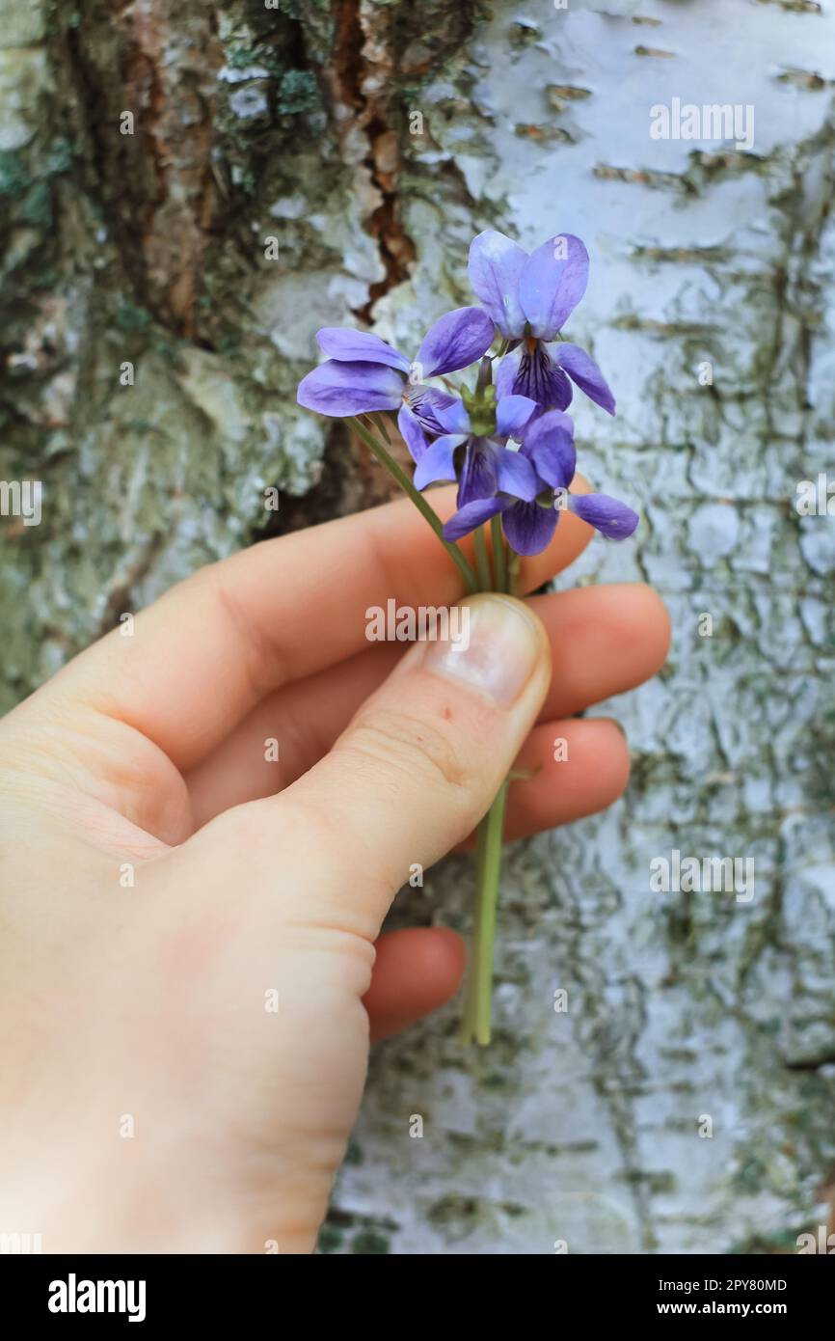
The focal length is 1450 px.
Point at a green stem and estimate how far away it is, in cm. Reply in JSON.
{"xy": [484, 924], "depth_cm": 26.0}
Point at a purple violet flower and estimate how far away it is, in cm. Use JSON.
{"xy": [394, 373], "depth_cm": 21.2}
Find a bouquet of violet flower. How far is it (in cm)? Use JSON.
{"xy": [485, 452], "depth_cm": 21.5}
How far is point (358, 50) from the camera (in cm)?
25.6
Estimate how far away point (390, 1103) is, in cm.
28.6
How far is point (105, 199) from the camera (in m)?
0.279
